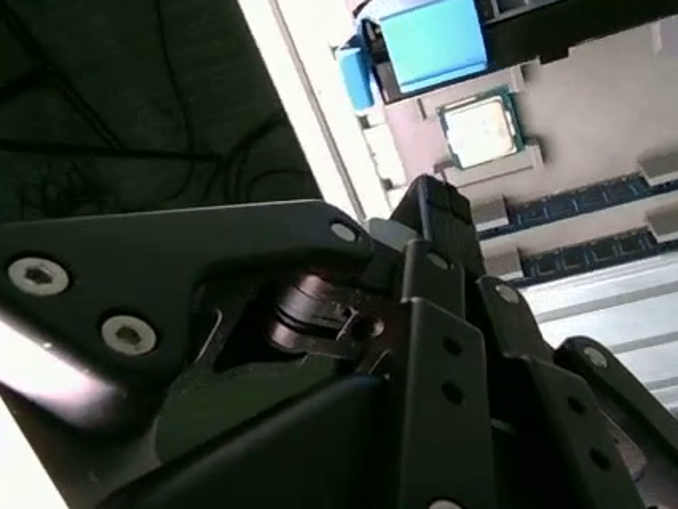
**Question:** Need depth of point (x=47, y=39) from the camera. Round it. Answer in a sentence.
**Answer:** The depth of point (x=47, y=39) is 120 cm.

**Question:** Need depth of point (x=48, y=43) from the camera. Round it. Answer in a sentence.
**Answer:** The depth of point (x=48, y=43) is 120 cm.

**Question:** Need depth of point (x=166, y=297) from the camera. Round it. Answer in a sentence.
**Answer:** The depth of point (x=166, y=297) is 8 cm.

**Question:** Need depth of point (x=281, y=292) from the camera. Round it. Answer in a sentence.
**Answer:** The depth of point (x=281, y=292) is 11 cm.

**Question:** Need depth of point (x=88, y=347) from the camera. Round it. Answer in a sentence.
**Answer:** The depth of point (x=88, y=347) is 7 cm.

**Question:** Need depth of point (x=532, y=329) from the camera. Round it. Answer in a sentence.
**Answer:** The depth of point (x=532, y=329) is 12 cm.

